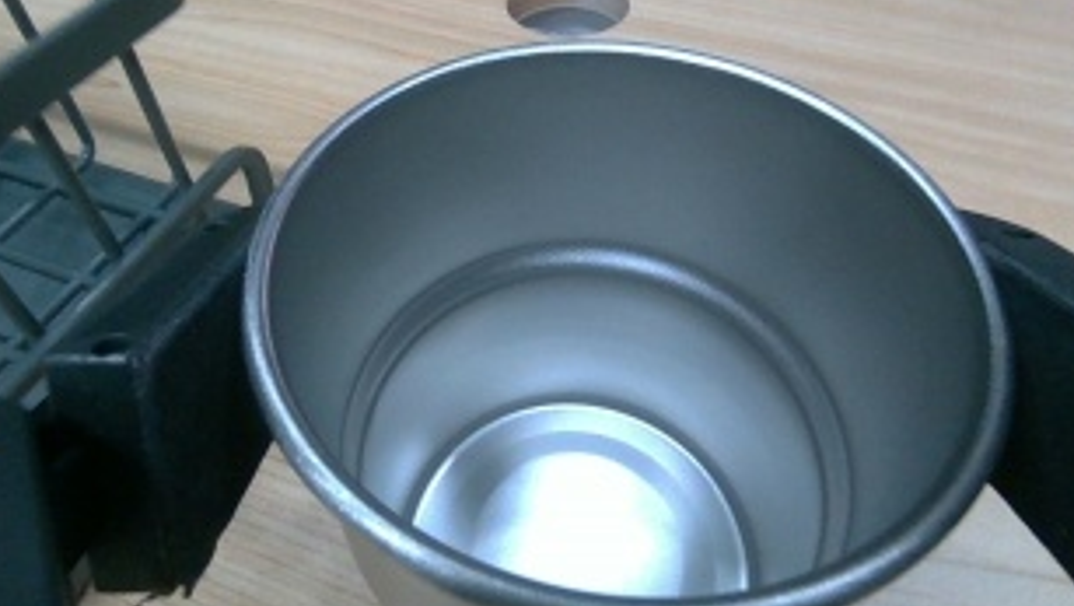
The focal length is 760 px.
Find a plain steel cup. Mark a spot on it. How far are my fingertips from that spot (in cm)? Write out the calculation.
Where the fingertips would meet: at (583, 254), depth ≈ 11.2 cm
Plain steel cup: at (631, 352), depth ≈ 12.3 cm
Forward = object depth - fingertip depth = 12.3 - 11.2 = 1.1 cm
Right of the fingertips ≈ 0.9 cm
Down from the fingertips ≈ 1.7 cm
Straight-line distance = √(forward² + right² + down²) = √(1.1² + 0.9² + 1.7²) = 2.2 cm
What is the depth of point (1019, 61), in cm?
27.3
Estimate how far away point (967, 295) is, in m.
0.08
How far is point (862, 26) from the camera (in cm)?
29.1
